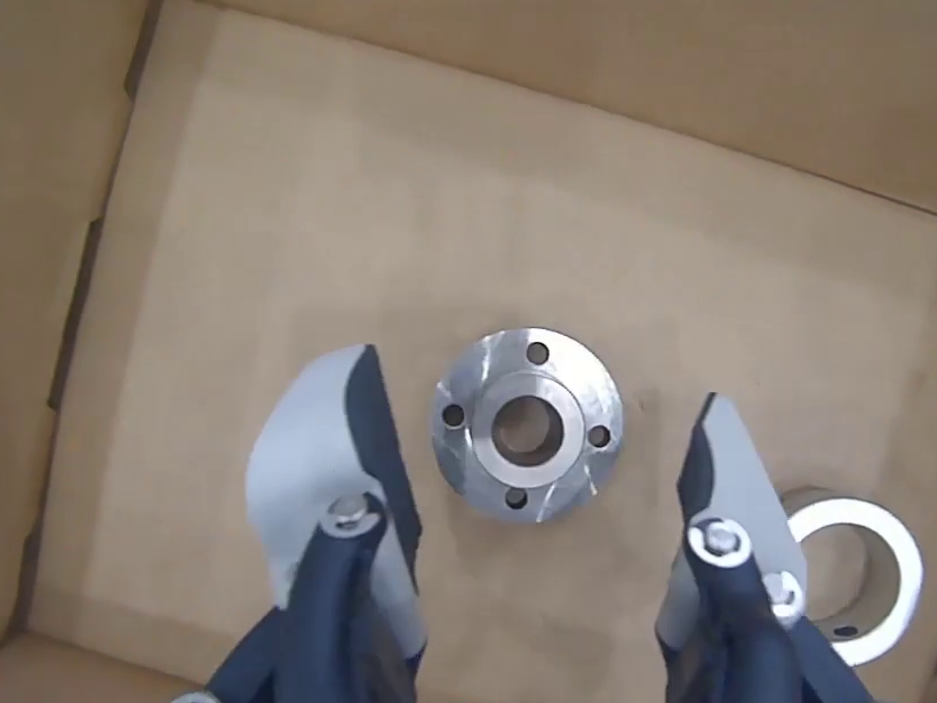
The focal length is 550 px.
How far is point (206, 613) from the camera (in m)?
0.165
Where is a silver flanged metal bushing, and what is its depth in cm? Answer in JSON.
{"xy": [501, 410], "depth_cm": 15.9}
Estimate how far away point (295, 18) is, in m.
0.157
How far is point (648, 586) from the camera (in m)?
0.168
